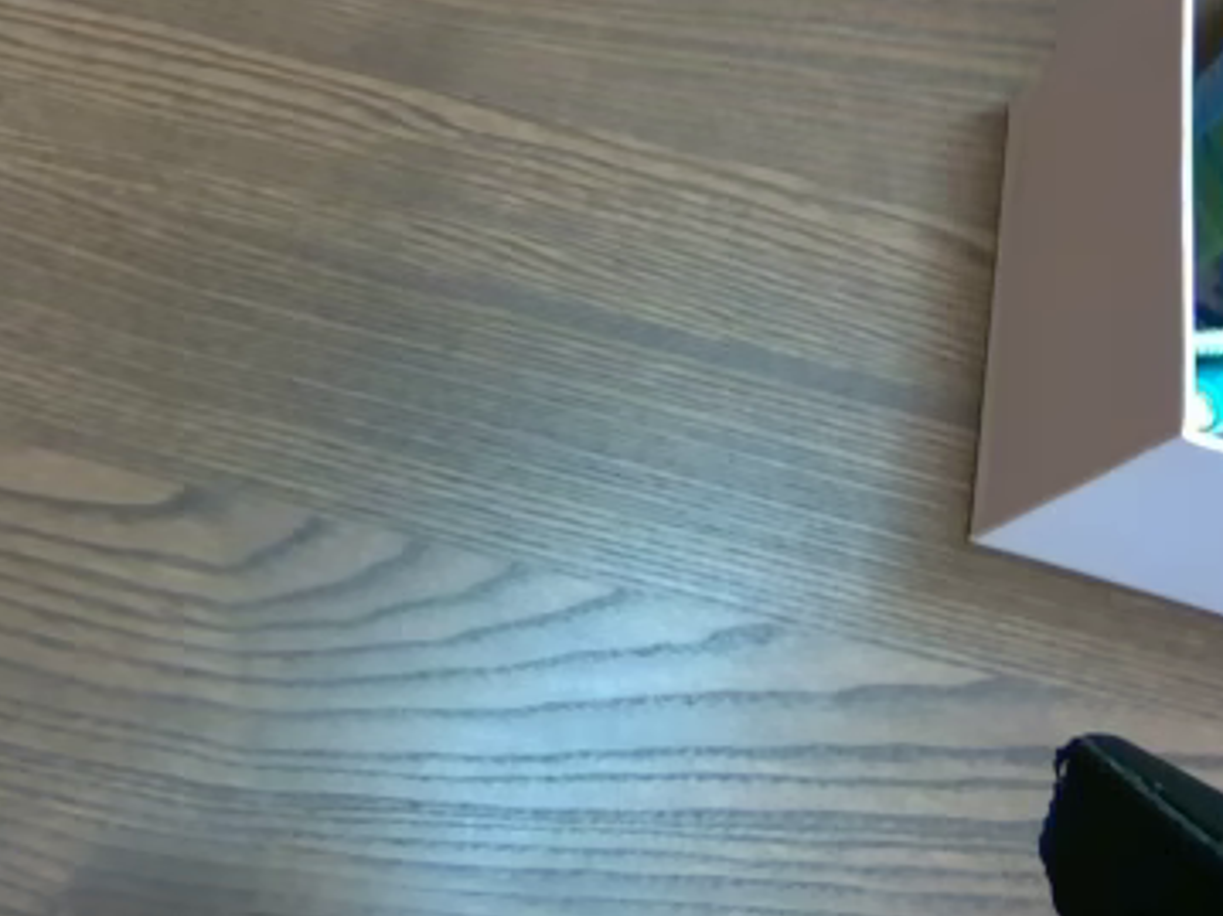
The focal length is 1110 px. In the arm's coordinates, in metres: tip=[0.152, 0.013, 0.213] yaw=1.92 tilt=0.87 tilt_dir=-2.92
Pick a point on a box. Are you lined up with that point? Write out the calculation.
Box: at (1129, 498)
Spot straight below the gripper: (386, 830)
Error right in the image ≈ 0.191 m
Error up in the image ≈ 0.083 m
Image right, in the arm's axes = (cos(yaw), sin(yaw)) = (cos(1.92), sin(1.92)) = (-0.342, 0.940)
Image up, in the arm's axes = (-sin(yaw), cos(yaw)) = (-0.940, -0.342)
Move = error right * image right + error up * image up = 0.191 * (-0.342, 0.940) + 0.083 * (-0.940, -0.342) = (-0.143, 0.151) m
New position = tip + move = (0.152, 0.013) + (-0.143, 0.151) = (0.009, 0.164) m
Length of the move = sqrt((-0.143)^2 + 0.151^2) = 0.208 m
Lined up (within 0.02 m)? 0.208 >= 0.02, so no
